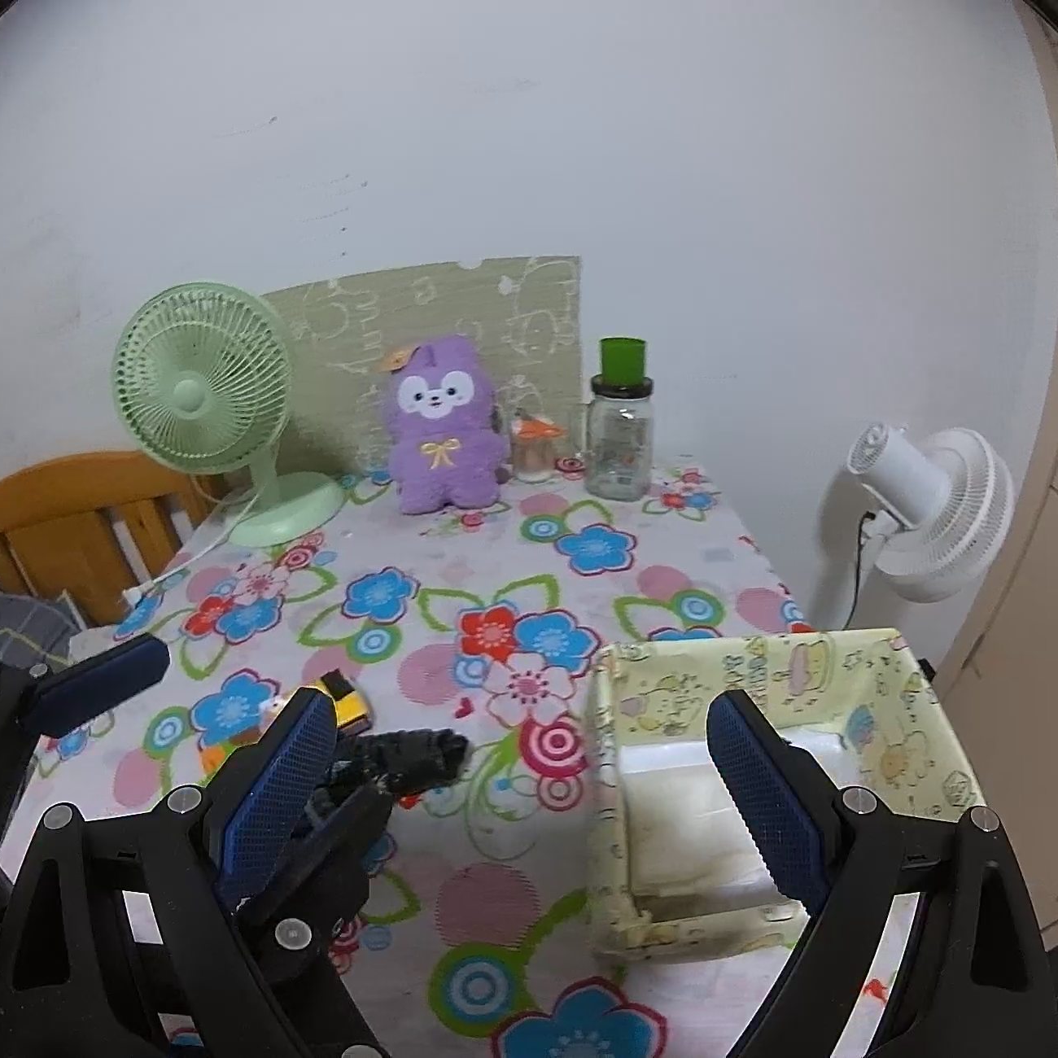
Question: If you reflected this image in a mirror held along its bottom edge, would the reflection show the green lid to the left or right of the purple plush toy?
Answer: right

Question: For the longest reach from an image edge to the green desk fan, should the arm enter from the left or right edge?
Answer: right

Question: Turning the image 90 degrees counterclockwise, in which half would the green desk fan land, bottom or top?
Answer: bottom

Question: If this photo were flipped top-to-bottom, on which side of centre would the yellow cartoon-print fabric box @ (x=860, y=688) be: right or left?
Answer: right

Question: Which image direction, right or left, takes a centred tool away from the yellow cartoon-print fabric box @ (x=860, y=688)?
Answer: left

